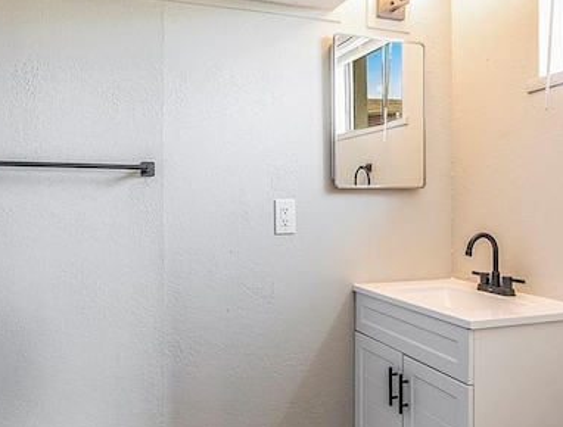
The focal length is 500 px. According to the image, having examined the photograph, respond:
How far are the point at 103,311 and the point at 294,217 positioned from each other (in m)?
0.74

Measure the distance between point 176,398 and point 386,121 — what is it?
4.22 feet

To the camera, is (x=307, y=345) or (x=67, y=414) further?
(x=307, y=345)

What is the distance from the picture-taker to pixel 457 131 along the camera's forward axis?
2.07 m

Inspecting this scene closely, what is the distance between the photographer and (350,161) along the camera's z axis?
1930mm

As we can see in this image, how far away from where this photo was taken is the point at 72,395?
1.62 m

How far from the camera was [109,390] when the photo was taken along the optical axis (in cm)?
165

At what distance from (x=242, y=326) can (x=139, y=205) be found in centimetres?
57

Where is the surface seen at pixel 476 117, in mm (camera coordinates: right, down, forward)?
(755, -375, 1972)

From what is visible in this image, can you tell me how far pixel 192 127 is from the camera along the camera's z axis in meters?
1.73

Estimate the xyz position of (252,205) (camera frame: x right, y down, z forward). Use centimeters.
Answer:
(-11, -3, 182)

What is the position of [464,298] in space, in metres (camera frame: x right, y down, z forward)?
(0.67, 0.31, 1.86)

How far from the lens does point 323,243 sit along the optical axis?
6.28 ft

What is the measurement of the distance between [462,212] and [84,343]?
1.51 meters

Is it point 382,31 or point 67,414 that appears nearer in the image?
point 67,414

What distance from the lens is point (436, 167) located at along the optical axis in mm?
2088

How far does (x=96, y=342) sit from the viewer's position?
5.38 feet

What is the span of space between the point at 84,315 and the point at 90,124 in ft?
2.06

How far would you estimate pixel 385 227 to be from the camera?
2.01 m

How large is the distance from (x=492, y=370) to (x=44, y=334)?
1.35m
